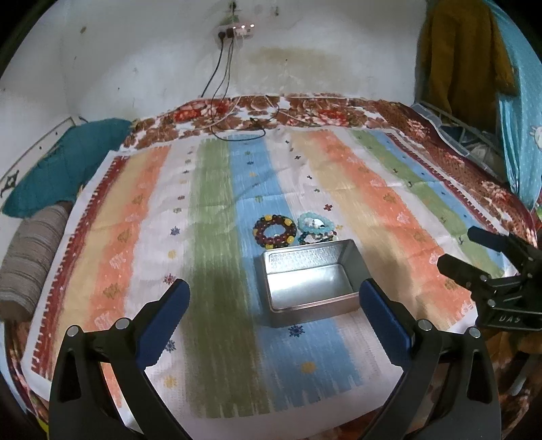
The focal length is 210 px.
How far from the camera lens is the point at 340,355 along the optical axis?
229mm

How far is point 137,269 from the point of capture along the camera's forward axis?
1.047 ft

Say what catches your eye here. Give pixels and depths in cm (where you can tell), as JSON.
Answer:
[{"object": "light blue bead bracelet", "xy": [315, 222]}, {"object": "grey rolled bolster", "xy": [30, 257]}, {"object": "teal pillow", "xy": [64, 162]}, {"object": "floral blanket", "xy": [305, 108], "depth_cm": 86.7}, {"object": "striped cloth", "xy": [373, 190], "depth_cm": 50.2}]

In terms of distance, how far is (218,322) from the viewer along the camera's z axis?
267mm

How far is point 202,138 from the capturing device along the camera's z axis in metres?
0.700

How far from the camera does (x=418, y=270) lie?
0.328 metres

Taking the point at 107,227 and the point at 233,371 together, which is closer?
the point at 233,371

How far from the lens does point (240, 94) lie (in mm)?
885

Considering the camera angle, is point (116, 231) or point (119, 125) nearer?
point (116, 231)

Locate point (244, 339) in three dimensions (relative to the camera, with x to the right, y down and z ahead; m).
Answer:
(-0.041, 0.159, 0.251)

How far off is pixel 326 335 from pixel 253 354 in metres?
0.104

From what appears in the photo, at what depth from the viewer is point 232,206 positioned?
1.473ft

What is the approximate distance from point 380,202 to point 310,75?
82.1 cm

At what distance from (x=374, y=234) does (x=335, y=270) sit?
0.440ft

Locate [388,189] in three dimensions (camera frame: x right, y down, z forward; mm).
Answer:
(316, -95, 511)

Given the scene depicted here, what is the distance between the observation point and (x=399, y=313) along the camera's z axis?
7.3 centimetres

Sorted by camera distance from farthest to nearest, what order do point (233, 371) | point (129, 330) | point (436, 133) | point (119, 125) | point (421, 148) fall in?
1. point (436, 133)
2. point (421, 148)
3. point (119, 125)
4. point (233, 371)
5. point (129, 330)

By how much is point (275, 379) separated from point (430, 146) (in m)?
1.167
